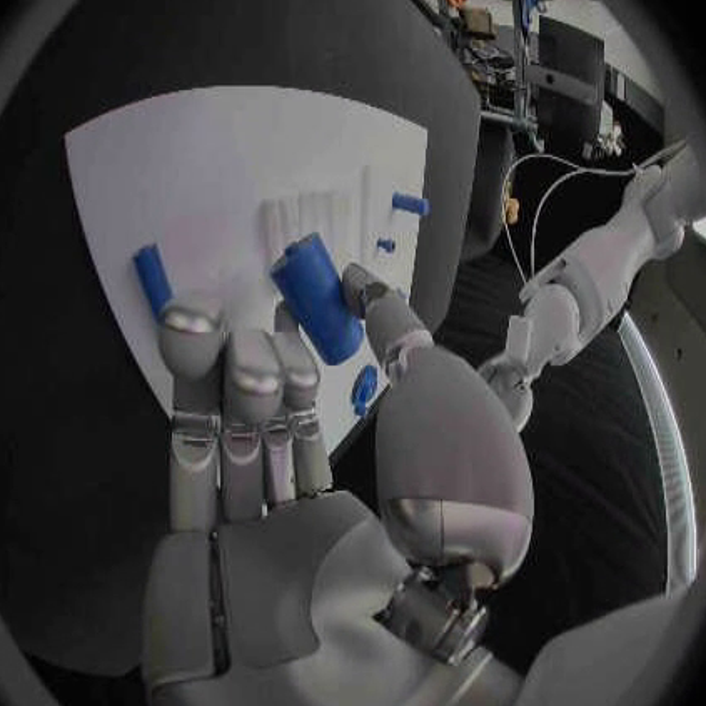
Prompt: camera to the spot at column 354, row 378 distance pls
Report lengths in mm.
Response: 329

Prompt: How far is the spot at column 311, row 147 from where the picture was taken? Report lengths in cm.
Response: 14.0

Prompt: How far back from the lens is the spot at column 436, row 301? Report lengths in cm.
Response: 59.9

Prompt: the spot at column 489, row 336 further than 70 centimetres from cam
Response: yep

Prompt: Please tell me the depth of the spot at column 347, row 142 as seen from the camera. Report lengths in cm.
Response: 16.4

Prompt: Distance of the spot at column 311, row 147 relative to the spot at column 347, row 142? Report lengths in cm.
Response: 4.3

